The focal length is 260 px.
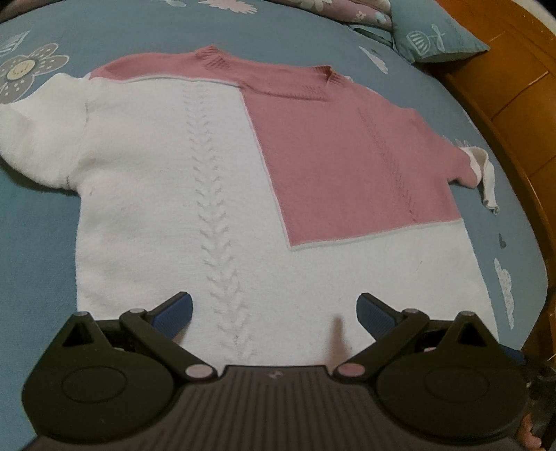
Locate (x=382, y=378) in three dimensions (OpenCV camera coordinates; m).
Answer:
(0.029, 0.039, 0.058)

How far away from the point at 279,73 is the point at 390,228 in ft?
0.832

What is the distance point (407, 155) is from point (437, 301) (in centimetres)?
20.4

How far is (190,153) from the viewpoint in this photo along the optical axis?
197 mm

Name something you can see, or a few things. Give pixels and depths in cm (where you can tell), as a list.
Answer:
- white cuff [484, 173]: 40.3 cm
- teal pillow [437, 35]
- blue bedsheet [31, 243]
- wooden headboard [521, 97]

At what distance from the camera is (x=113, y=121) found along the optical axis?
6.86 inches

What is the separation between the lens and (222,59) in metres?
0.266

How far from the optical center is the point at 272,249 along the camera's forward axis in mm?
187

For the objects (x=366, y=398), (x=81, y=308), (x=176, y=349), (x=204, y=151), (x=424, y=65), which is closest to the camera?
(x=366, y=398)

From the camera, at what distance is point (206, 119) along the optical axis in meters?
0.221

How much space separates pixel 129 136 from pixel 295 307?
18.6 cm

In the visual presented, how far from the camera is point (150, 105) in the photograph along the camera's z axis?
20.2 cm

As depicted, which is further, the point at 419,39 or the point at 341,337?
the point at 419,39

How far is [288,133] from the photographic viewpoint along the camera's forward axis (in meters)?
0.252

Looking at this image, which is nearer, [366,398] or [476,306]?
[366,398]

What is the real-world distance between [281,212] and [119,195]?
0.124 m

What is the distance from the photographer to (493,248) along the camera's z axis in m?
0.343

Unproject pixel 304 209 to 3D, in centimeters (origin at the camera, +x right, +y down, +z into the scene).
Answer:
(2.5, -2.1, 21.4)
